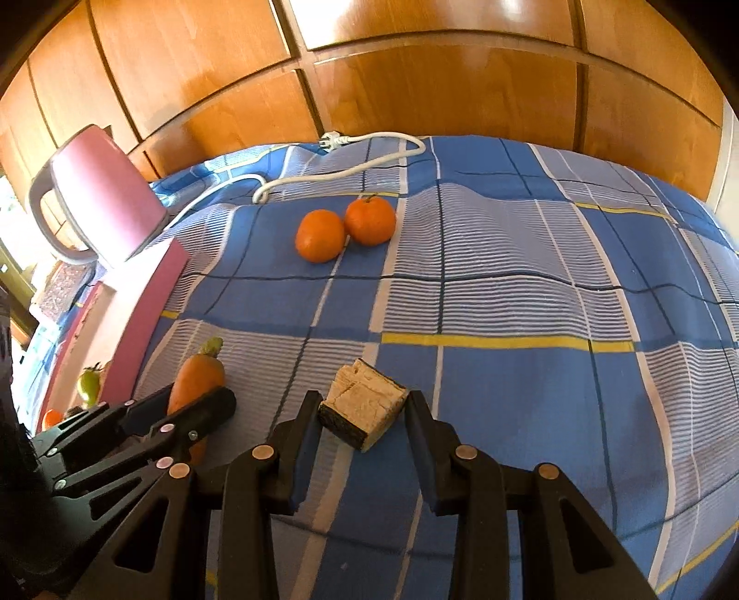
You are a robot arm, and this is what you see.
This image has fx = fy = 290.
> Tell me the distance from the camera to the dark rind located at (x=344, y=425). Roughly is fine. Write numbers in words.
one hundred millimetres
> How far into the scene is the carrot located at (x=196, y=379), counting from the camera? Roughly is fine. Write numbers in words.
one hundred thirty-two millimetres
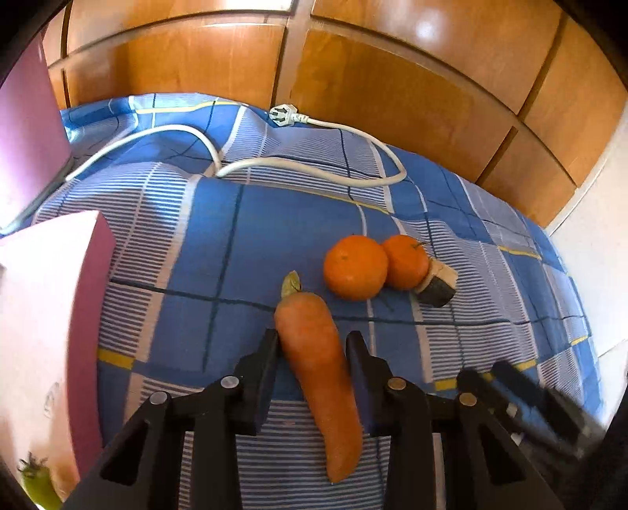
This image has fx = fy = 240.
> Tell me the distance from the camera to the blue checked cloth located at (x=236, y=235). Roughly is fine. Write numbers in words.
one hundred fifty-two millimetres
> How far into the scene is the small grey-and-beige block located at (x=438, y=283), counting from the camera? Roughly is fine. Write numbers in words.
one hundred forty-nine millimetres
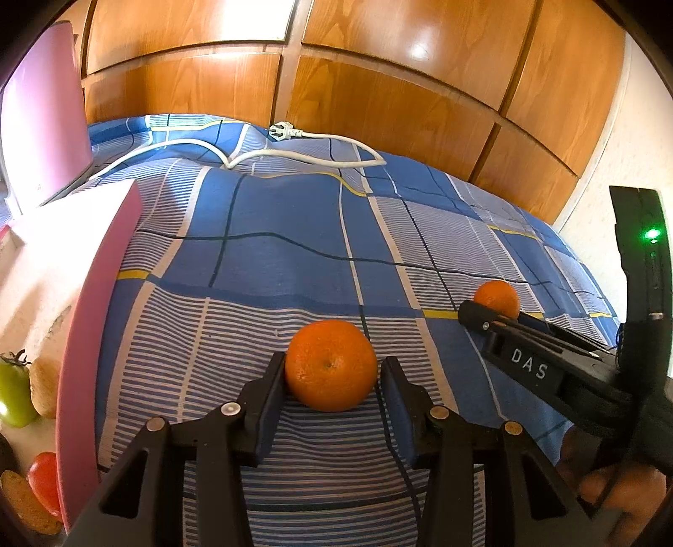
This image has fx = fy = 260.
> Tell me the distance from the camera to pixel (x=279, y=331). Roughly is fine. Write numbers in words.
one hundred twenty-eight millimetres
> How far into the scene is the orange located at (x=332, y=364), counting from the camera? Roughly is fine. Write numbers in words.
ninety-seven millimetres
